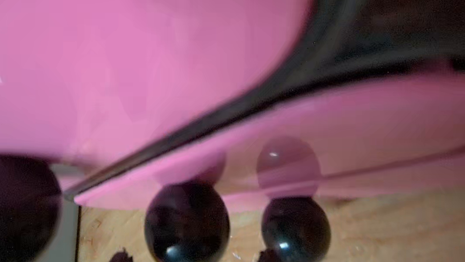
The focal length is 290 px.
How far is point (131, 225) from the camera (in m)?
0.364
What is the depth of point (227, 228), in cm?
9.9
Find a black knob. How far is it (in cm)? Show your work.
Pixel: (186, 218)
Endpoints: (145, 236), (229, 223)
Apparent span = √((229 - 145)² + (236 - 223)²) = 85 px
Physical span ≈ 2.8 cm
Distance from the camera = focal length · physical span / apparent span = 290 · 2.8 / 85 = 9.6 cm
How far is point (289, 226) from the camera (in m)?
0.120
